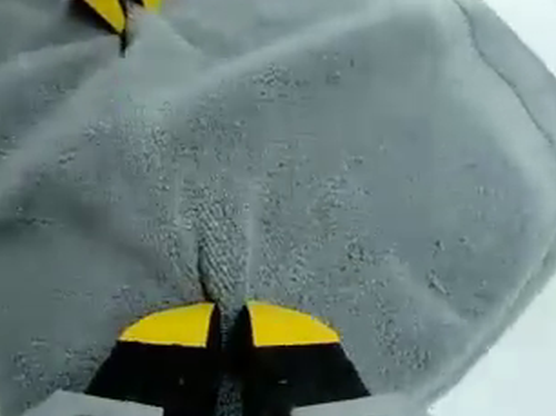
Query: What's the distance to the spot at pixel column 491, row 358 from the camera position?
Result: Looks like 14.4 cm.
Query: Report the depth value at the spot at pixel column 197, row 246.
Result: I'd estimate 12.8 cm.
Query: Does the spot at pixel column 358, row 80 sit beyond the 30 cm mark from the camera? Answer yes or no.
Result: No
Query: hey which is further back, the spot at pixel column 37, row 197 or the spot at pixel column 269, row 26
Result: The spot at pixel column 269, row 26.
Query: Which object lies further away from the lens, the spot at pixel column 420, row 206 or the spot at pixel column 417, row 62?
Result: The more distant is the spot at pixel column 417, row 62.
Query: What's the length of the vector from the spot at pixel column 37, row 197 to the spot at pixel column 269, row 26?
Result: 13.5 cm
